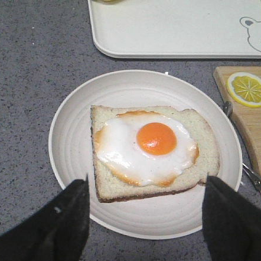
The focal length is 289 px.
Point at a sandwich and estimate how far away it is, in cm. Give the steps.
Location: (153, 151)
Endpoints: (92, 154), (217, 145)
Span in the image = sqrt((217 - 92)^2 + (154 - 145)^2) = 125 px
True span: about 13.5 cm
Depth = focal length * true span / span in the image = 289 * 13.5 / 125 = 31.2 cm
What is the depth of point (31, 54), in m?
0.373
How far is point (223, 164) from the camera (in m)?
0.314
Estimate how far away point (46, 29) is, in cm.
40.6
